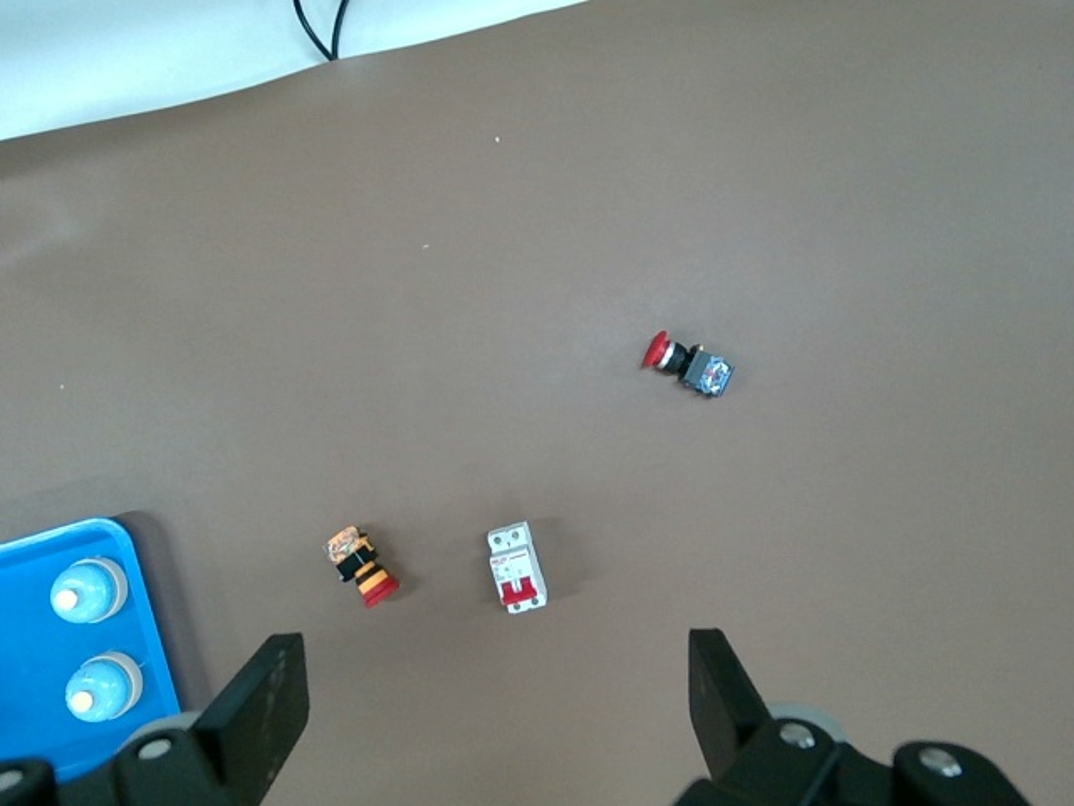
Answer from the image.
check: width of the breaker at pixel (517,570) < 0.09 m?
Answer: yes
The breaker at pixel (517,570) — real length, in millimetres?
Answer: 77 mm
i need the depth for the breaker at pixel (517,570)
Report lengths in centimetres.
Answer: 58.2 cm
